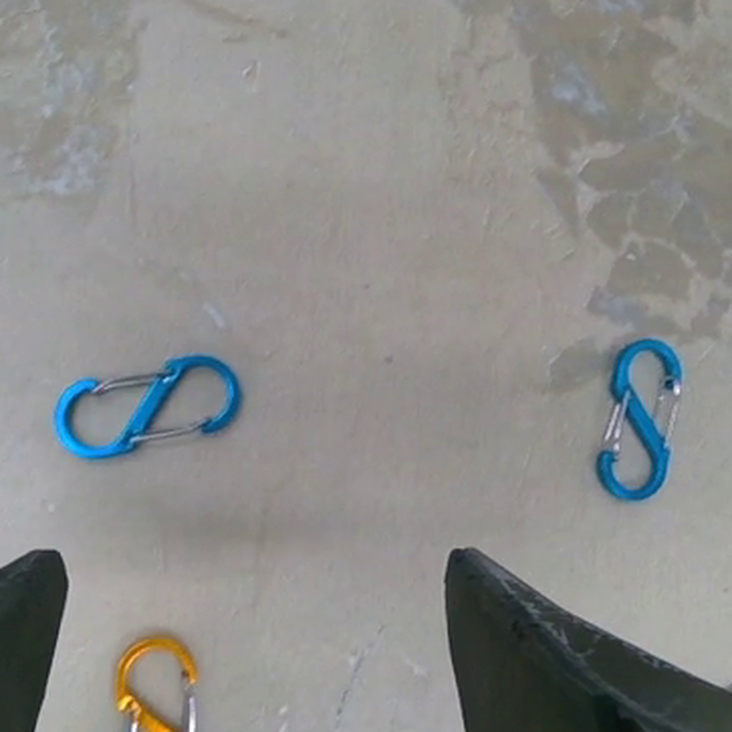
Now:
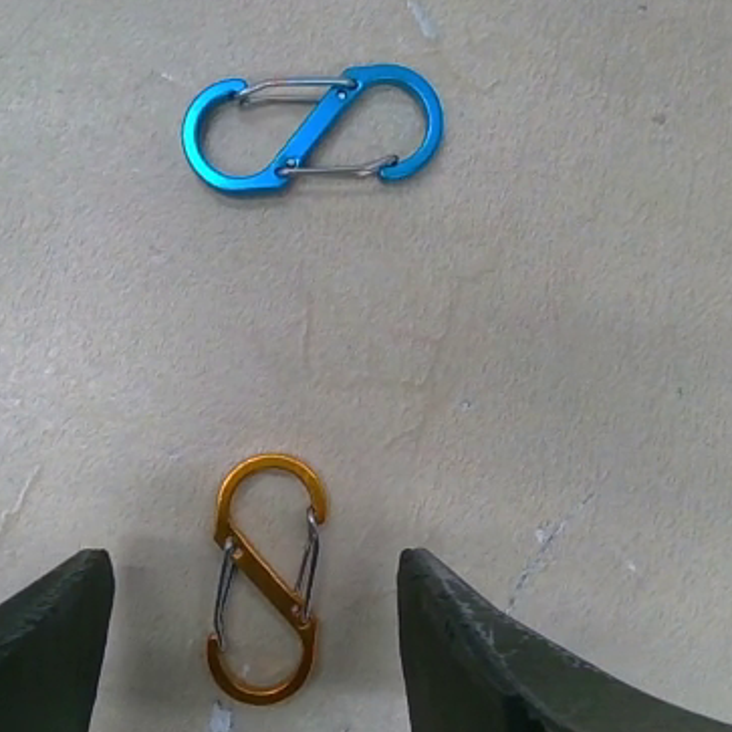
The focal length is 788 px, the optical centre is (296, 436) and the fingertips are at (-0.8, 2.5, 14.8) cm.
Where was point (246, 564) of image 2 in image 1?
[143, 719]
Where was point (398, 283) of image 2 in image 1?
[224, 501]
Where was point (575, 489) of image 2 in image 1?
[371, 624]
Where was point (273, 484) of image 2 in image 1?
[154, 658]
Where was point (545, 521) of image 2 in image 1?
[354, 650]
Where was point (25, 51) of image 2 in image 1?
out of view
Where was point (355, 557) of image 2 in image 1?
[223, 700]
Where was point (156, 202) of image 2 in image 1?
[41, 471]
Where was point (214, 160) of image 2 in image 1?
[81, 436]
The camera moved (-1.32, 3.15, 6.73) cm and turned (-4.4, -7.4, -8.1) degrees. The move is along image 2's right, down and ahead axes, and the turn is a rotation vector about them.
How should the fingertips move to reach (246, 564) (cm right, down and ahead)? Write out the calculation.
Match in image 1: (143, 719)
Lens distortion: small
Corrected for the turn = (143, 719) rotated by (4.4, 7.4, 8.1) degrees = (216, 632)
Shift in y = 632 - 564 = 68 px
Pixels from centre = 632 - 436 = 196 px
Depth = (focal length * move down - pixels from centre * move ahead) / shift = (788 * 3.15 - 196 * 6.73) / 68 = (2482.2 - 1319.08) / 68 = 1163.12 / 68 = 17.1 cm
Right of the camera = (x - centre x) * depth / focal length = (246 - 296) * 17.1 / 788 = -1.1 cm
Down from the camera = (y - centre y) * depth / focal length = (564 - 436) * 17.1 / 788 = 2.8 cm
Offset = (right, down, depth) - fingertips = (-1.1, 2.8, 17.1) - (-0.8, 2.5, 14.8) = (-0.3, 0.3, 2.3) cm
Between the fingers? no
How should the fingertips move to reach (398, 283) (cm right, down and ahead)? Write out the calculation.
Match in image 1: (224, 501)
Lens distortion: small
Corrected for the turn = (224, 501) rotated by (4.4, 7.4, 8.1) degrees = (322, 437)
Shift in y = 437 - 283 = 154 px
Pixels from centre = 437 - 436 = 1 px
Depth = (focal length * move down - pixels from centre * move ahead) / shift = (788 * 3.15 - 1 * 6.73) / 154 = (2482.2 - 6.73) / 154 = 2475.47 / 154 = 16.1 cm
Right of the camera = (x - centre x) * depth / focal length = (398 - 296) * 16.1 / 788 = 2.1 cm
Down from the camera = (y - centre y) * depth / focal length = (283 - 436) * 16.1 / 788 = -3.1 cm
Offset = (right, down, depth) - fingertips = (2.1, -3.1, 16.1) - (-0.8, 2.5, 14.8) = (2.9, -5.6, 1.3) cm
Between the fingers? no
